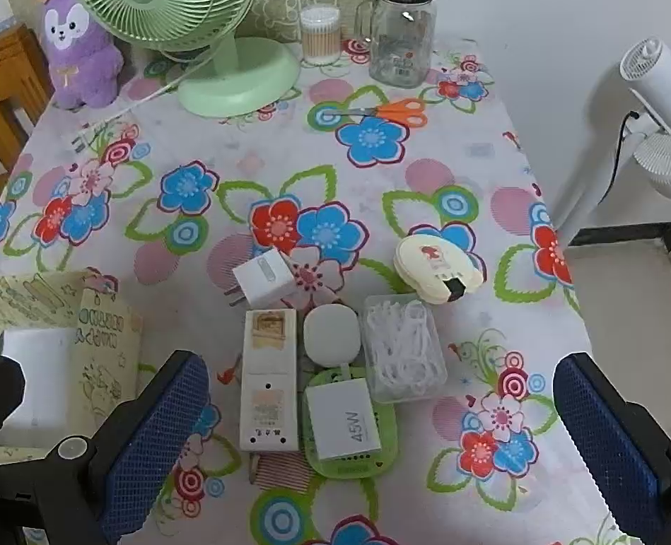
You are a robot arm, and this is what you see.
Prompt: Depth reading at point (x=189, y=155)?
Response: about 0.495 meters

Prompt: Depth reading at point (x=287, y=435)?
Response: about 0.309 meters

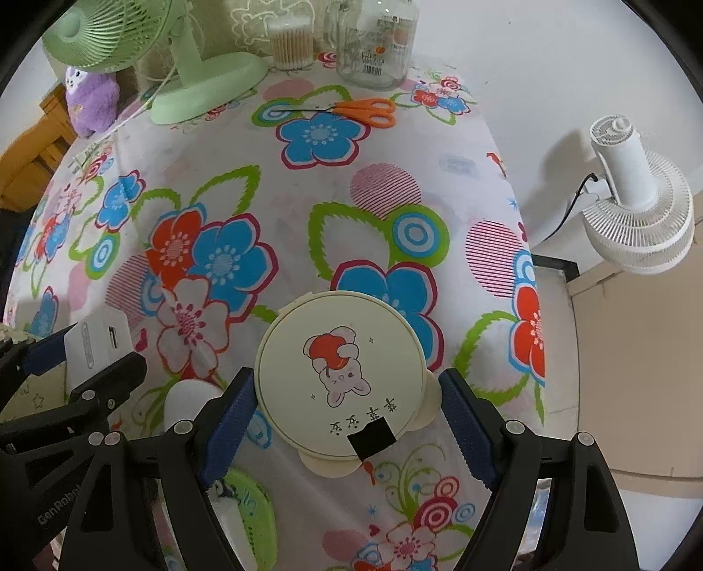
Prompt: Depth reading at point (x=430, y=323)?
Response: about 0.166 meters

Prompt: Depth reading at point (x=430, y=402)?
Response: about 0.109 meters

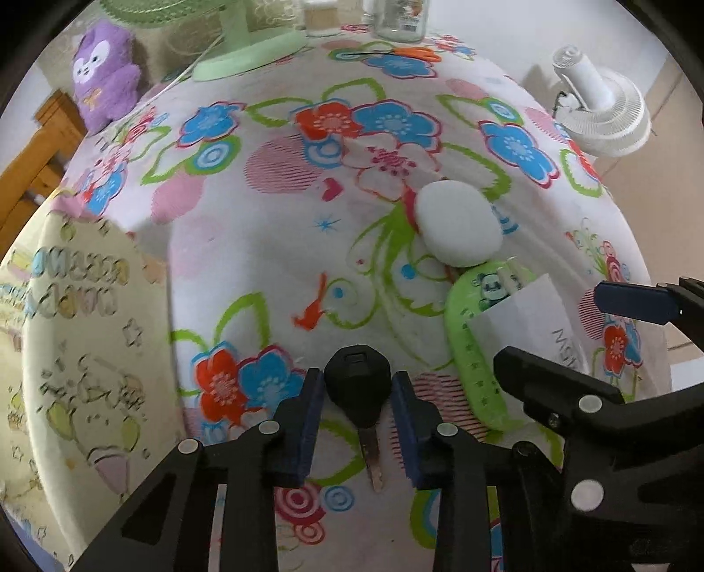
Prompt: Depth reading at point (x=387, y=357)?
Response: about 0.131 meters

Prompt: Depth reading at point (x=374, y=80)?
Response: about 0.202 meters

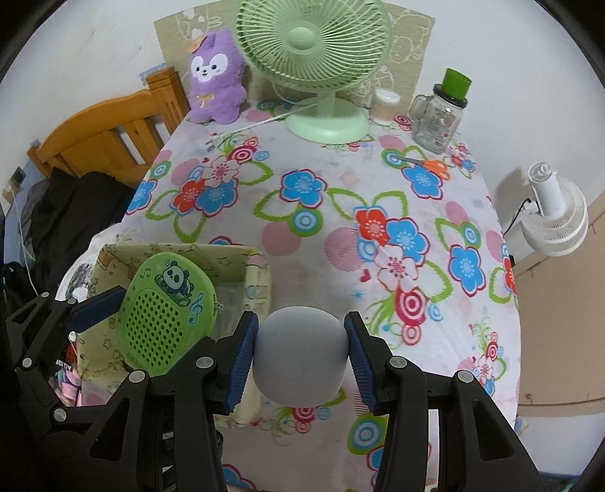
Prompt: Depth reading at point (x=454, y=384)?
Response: about 0.063 meters

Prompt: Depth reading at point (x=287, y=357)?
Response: about 0.104 meters

